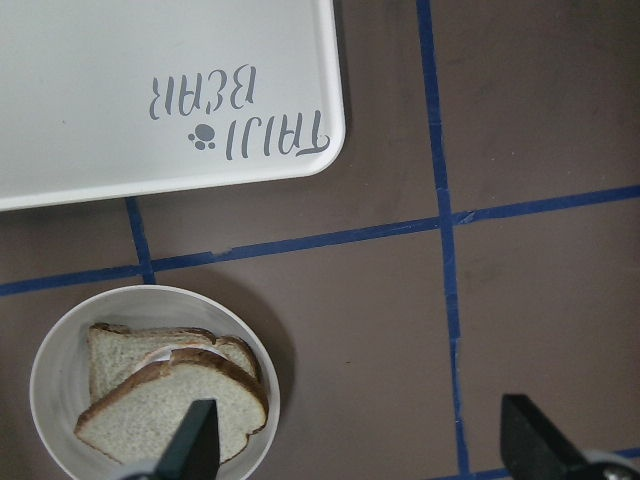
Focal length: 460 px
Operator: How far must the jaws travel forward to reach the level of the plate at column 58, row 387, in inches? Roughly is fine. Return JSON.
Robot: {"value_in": 9}
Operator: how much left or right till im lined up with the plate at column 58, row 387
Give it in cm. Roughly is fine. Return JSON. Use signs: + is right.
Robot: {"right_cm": -23}
